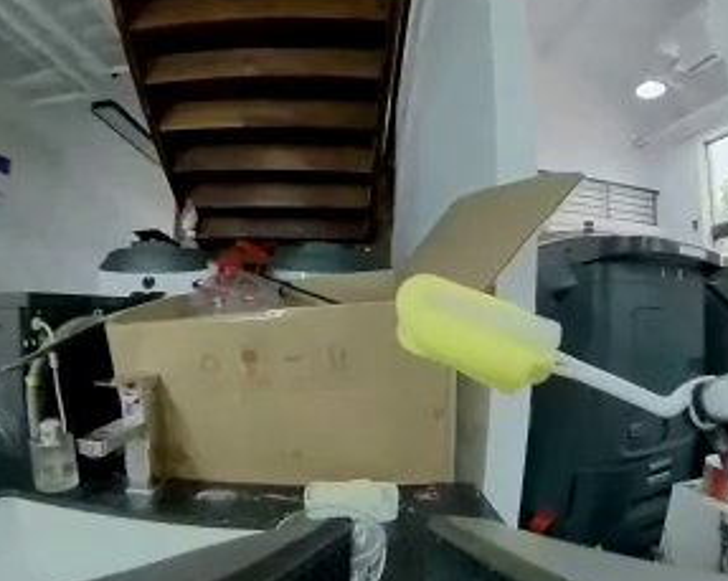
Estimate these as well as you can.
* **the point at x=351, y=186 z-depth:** 2.3 m
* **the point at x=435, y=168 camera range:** 1.4 m
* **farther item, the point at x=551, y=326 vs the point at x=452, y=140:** the point at x=452, y=140
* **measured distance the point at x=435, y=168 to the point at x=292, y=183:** 1.2 m
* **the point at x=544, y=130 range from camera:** 5.1 m
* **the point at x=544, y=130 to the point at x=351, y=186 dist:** 4.1 m
